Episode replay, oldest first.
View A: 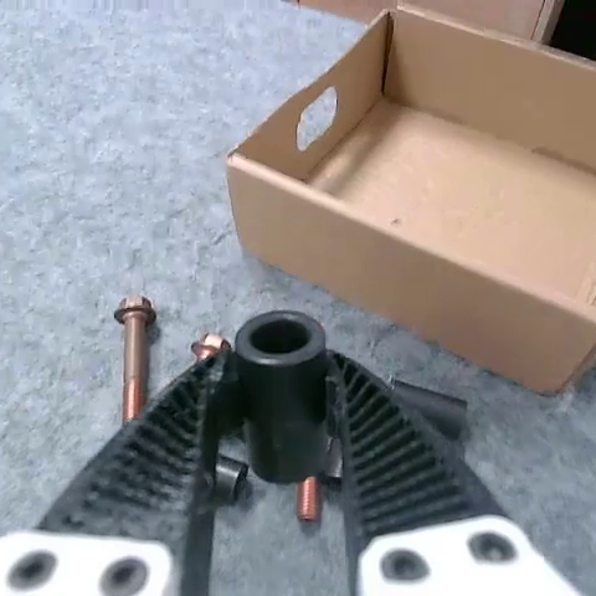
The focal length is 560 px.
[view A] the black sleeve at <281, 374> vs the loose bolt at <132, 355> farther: the loose bolt
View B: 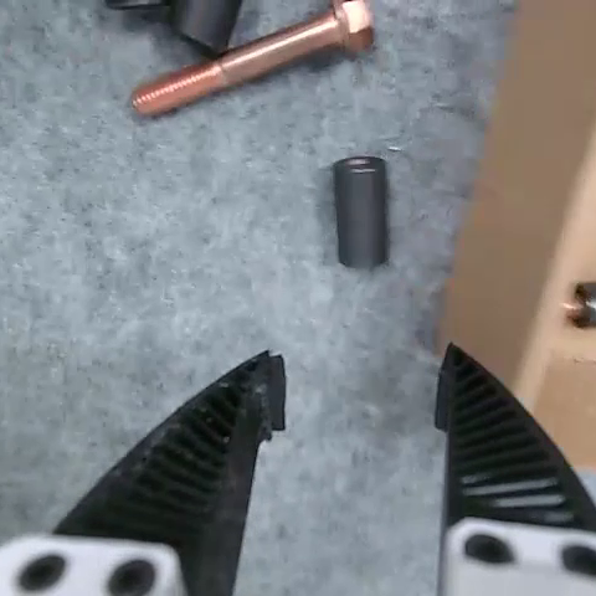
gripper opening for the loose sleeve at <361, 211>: 18mm
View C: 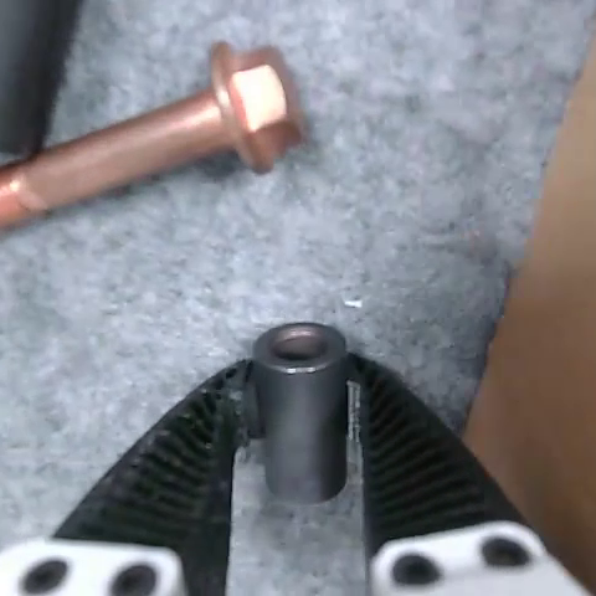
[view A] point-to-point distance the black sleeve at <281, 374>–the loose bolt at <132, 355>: 178mm
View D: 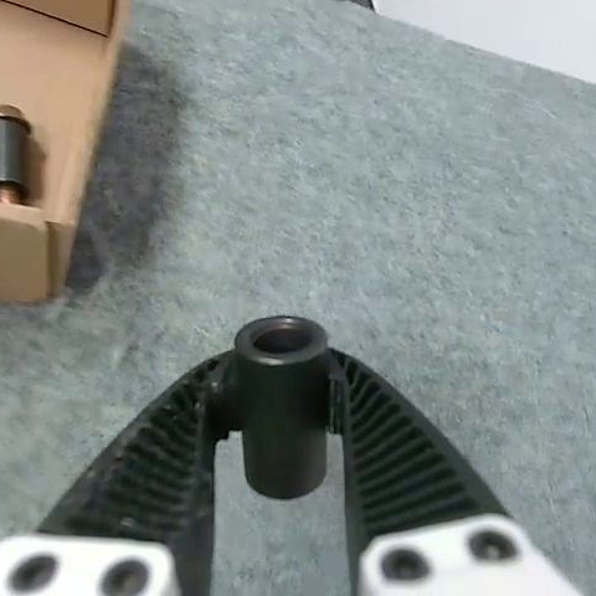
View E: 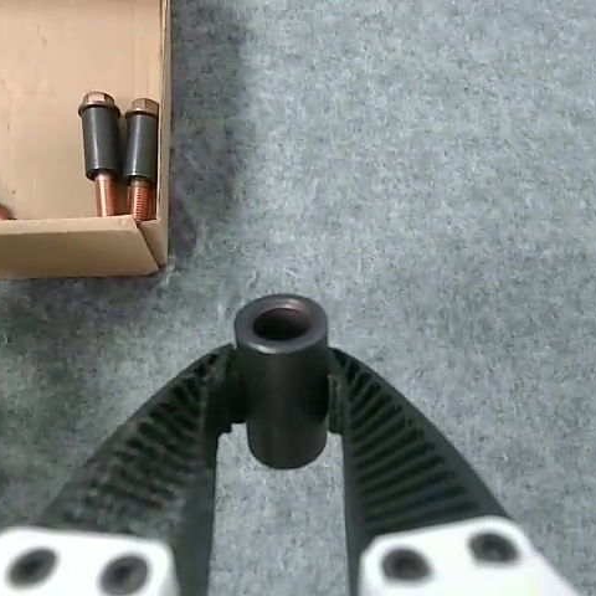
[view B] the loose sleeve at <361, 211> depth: 186mm
